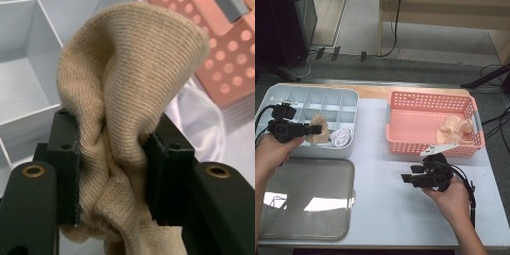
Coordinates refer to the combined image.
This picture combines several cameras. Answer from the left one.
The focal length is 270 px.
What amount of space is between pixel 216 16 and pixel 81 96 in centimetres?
22.9

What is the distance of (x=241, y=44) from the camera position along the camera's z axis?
268 mm

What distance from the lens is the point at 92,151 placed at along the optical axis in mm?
87

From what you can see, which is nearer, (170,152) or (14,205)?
(14,205)

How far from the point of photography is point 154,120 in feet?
0.282

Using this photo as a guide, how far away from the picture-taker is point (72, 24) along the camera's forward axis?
9.01 inches

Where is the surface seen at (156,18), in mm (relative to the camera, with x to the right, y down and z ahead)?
(8, -30, 77)

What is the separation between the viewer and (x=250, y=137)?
0.326 meters

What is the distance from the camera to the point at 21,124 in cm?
15.2

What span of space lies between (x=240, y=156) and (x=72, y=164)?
26.4cm

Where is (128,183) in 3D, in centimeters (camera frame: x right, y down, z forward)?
(0.0, 1.8, 8.9)

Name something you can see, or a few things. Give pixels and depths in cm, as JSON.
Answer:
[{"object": "bunched tan sock", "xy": [126, 109], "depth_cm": 8.2}]

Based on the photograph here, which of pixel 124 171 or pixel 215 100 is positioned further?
pixel 215 100

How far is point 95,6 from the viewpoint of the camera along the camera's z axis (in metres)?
0.225

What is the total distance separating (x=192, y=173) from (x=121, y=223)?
2.6 cm

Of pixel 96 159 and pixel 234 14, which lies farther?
pixel 234 14

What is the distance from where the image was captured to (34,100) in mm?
209
